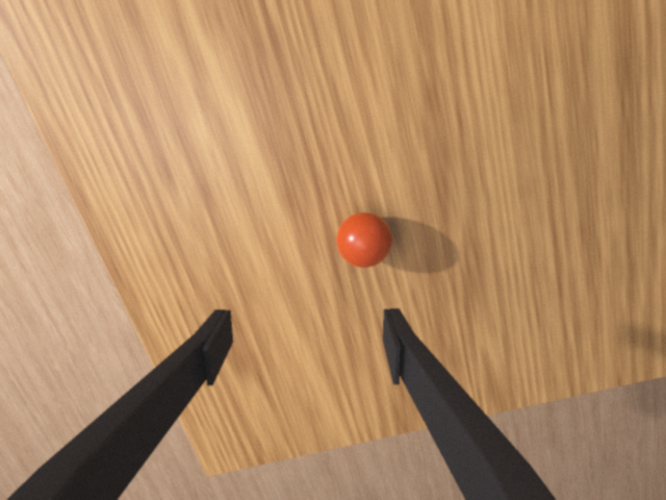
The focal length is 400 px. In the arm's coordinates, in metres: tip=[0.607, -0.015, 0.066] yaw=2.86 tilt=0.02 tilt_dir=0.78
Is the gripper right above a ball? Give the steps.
Ball: pixel (364, 240)
Where the gripper would land: (321, 230)
Gap right in the picture: about 0.030 m
Gap up in the picture: about 0.004 m
Picture right, in the arm's axes = (cos(yaw), sin(yaw)) = (cos(2.86), sin(2.86)) = (-0.961, 0.278)
Picture up, in the arm's axes = (-sin(yaw), cos(yaw)) = (-0.278, -0.961)
Move = gap right * picture right + gap up * picture up = 0.030 * (-0.961, 0.278) + 0.004 * (-0.278, -0.961) = (-0.030, 0.004) m
Goal = tip + move = (0.607, -0.015) + (-0.030, 0.004) = (0.577, -0.011) m
Length of the move = sqrt((-0.030)^2 + 0.004^2) = 0.030 m
Lined up (within 0.02 m)? 0.030 >= 0.02, so no
